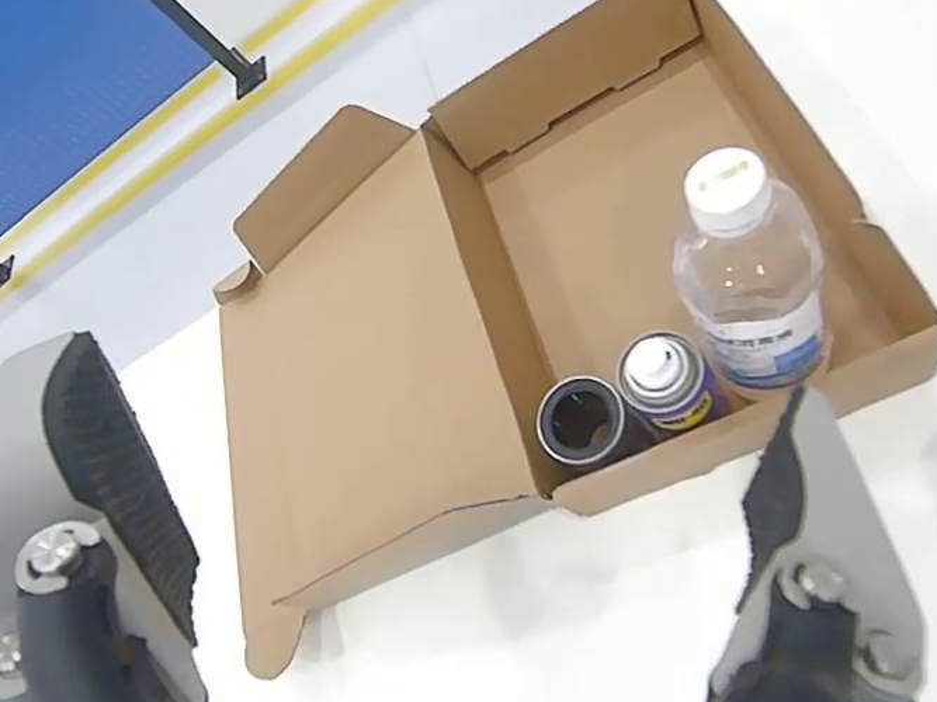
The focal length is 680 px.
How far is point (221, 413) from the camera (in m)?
0.623
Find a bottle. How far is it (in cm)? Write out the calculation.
Position in the image: (750, 278)
Edge pixels: (679, 293), (820, 246)
Apparent span = sqrt((820 - 679)^2 + (293 - 246)^2) = 149 px
Real span ≈ 6.0 cm
Distance from the camera = focal length * real span / apparent span = 680 * 6.0 / 149 = 27.4 cm
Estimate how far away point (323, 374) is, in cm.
52.3
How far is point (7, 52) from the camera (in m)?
2.153
